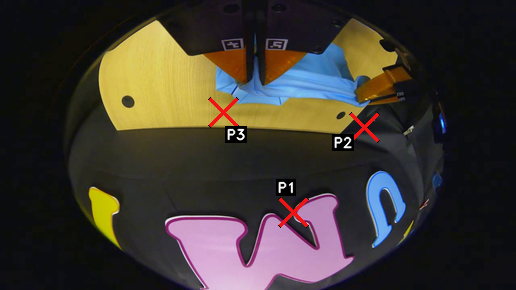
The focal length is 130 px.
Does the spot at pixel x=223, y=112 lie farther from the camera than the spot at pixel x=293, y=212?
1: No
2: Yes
2
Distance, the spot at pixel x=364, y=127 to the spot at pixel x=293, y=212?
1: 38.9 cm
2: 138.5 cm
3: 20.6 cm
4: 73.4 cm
4
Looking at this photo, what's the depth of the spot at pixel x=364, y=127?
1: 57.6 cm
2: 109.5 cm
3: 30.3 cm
1
